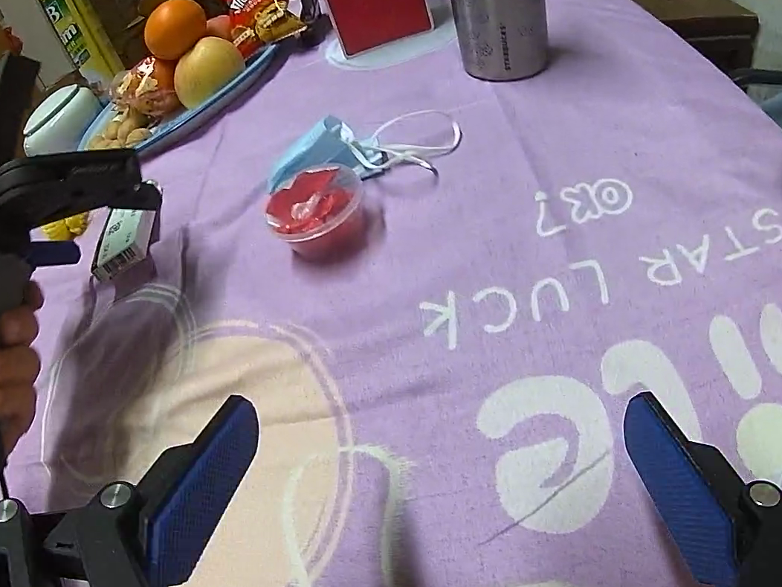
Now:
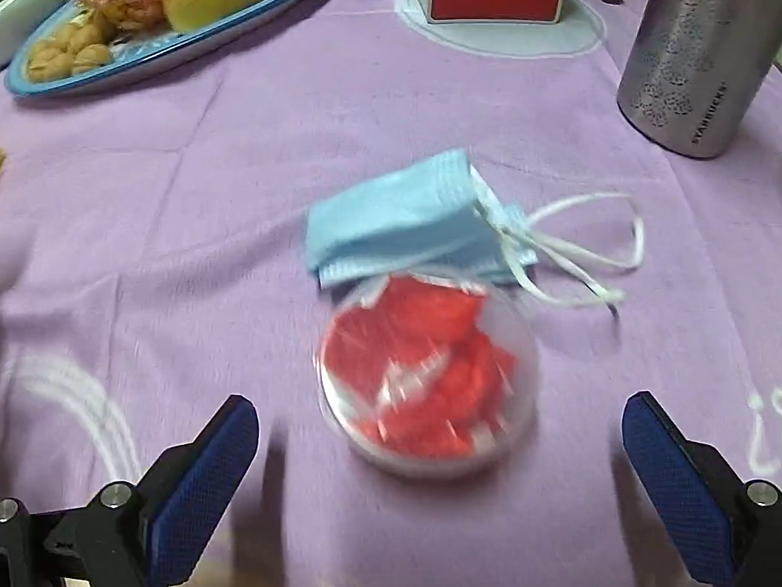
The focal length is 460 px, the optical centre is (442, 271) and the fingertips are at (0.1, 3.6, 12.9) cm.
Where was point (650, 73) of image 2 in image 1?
[468, 39]
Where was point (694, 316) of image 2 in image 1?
[495, 163]
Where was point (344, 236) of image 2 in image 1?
[280, 168]
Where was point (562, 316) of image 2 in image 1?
[403, 181]
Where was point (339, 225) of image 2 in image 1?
[278, 165]
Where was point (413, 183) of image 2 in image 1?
[308, 135]
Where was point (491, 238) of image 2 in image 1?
[348, 149]
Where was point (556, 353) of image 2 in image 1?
[397, 197]
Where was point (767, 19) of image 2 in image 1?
out of view
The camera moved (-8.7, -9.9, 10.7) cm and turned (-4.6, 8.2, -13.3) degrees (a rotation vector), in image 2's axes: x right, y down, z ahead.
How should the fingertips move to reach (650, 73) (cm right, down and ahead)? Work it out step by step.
Match in image 1: (468, 39)
Lens distortion: too large to triangulate
Estimated depth ≈ 19.7 cm
Right of the camera ≈ 10.4 cm
Down from the camera ≈ -9.9 cm
Offset = (right, down, depth) - fingertips = (10.4, -9.9, 19.7) - (0.1, 3.6, 12.9) = (10.3, -13.5, 6.8) cm
Between the fingers? no
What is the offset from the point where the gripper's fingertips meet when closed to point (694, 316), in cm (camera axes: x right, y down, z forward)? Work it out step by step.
Match in image 1: (495, 163)
Lens distortion: too large to triangulate
Estimated depth ≈ 15.7 cm
Right of the camera ≈ 9.7 cm
Down from the camera ≈ 1.7 cm
Offset = (right, down, depth) - fingertips = (9.7, 1.7, 15.7) - (0.1, 3.6, 12.9) = (9.6, -1.9, 2.8) cm
Between the fingers? no
